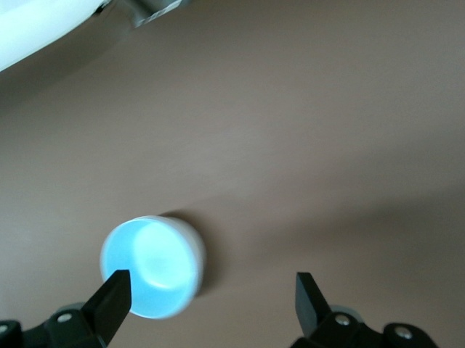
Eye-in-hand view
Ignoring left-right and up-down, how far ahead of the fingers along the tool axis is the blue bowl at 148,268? 199 mm more.
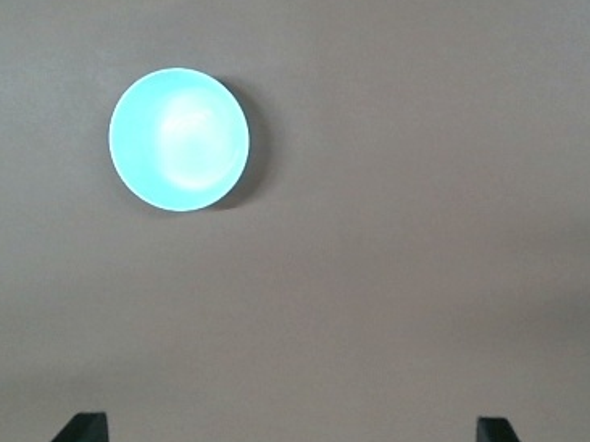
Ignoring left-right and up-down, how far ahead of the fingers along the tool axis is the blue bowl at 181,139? 413 mm more.
